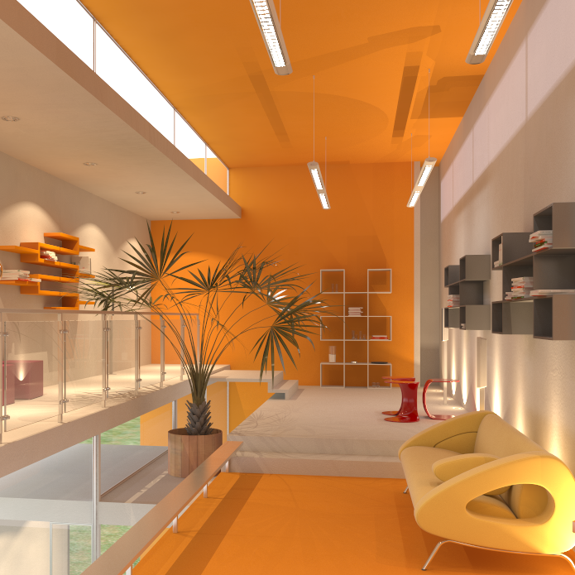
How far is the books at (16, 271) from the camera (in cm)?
777.8
